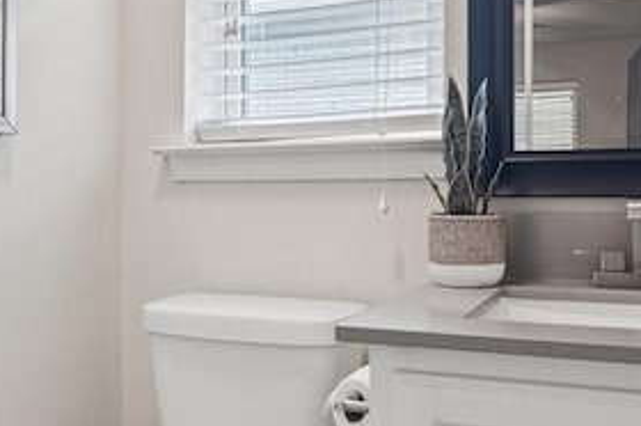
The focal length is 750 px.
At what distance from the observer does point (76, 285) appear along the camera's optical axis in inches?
65.0

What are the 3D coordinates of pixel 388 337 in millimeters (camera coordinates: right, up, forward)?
(85, -155, 946)

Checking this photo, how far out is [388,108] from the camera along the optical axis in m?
1.56

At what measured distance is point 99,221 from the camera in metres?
1.71

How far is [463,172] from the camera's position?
1.33m

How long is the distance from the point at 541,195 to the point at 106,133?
97cm

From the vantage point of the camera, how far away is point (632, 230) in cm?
129

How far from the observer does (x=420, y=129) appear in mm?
1522

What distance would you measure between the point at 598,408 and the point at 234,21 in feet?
3.93

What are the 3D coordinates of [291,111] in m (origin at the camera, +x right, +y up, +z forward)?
(-0.06, 0.23, 1.66)

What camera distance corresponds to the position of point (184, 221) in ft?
5.63

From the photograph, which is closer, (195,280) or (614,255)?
(614,255)

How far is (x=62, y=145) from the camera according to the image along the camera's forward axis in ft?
5.25

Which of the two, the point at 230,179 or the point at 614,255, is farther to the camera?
the point at 230,179

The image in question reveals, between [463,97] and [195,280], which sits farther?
[195,280]

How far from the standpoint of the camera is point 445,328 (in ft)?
3.09

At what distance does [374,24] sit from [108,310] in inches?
34.5

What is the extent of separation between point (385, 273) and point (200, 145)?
1.69 feet

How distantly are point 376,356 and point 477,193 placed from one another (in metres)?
0.47

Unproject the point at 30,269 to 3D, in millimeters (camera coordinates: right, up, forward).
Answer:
(-574, -109, 1528)

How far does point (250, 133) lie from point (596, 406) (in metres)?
1.02
